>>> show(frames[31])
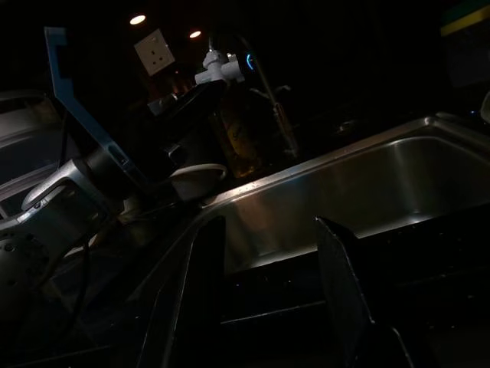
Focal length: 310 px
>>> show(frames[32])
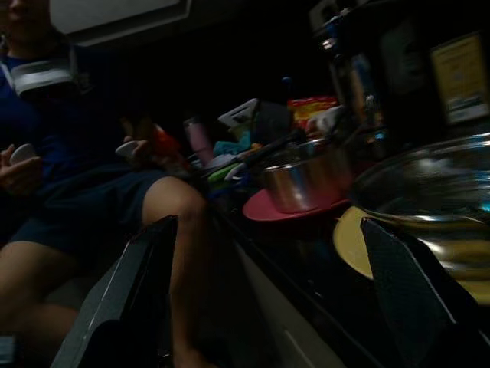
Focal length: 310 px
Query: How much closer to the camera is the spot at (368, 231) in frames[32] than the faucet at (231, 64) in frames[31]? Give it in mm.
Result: 419 mm
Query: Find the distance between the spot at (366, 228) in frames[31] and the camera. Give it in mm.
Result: ~645 mm
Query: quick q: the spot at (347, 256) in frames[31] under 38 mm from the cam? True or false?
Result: false
